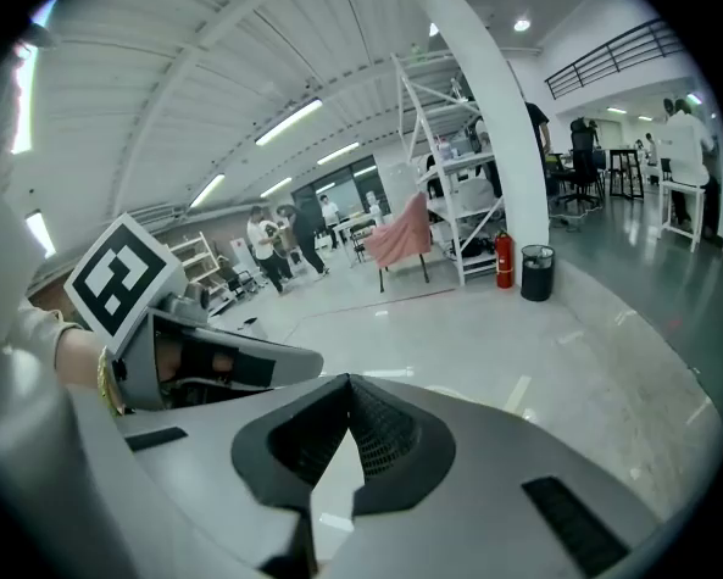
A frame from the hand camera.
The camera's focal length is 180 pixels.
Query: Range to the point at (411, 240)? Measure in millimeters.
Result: Approximately 1664 mm
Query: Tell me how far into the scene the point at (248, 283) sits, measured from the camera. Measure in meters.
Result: Approximately 3.918 m
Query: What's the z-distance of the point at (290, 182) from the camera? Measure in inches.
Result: Approximately 180.5 in
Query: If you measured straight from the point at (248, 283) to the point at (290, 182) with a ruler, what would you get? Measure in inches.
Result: Approximately 120.6 in
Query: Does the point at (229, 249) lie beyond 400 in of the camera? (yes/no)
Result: No
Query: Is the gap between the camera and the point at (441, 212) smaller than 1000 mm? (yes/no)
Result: No
